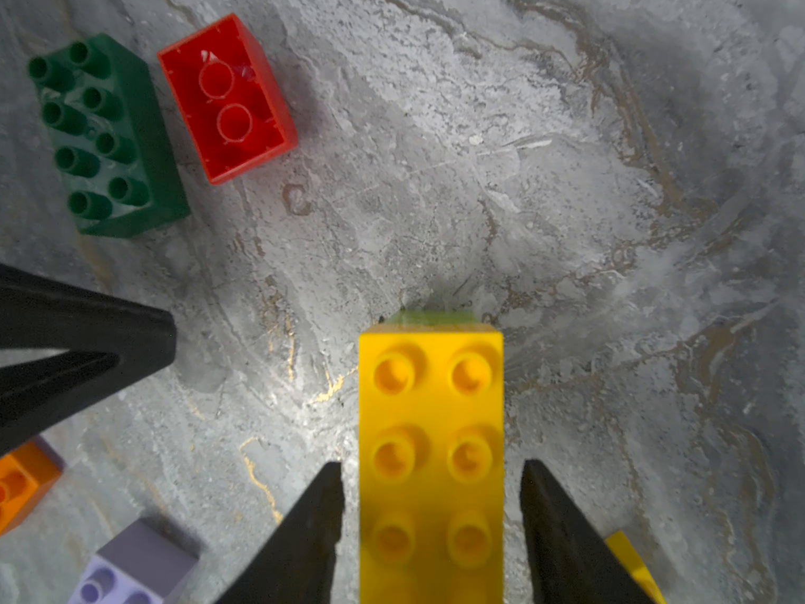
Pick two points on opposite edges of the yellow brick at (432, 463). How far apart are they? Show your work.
Actual size ≈ 3.1 cm
Edge pixels: (360, 463), (503, 463)
Size in the image = 503 − 360 = 143 px
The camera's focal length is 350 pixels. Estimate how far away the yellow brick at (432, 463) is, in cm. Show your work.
Distance = focal length × actual size / size in the image = 350 × 3.1 / 143 = 7.6 cm
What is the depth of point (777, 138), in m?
0.145
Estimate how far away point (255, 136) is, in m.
0.128
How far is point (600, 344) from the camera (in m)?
0.146
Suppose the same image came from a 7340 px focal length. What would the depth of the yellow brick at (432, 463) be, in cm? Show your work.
Distance = focal length × actual size / size in the image = 7340 × 3.1 / 143 = 159.1 cm
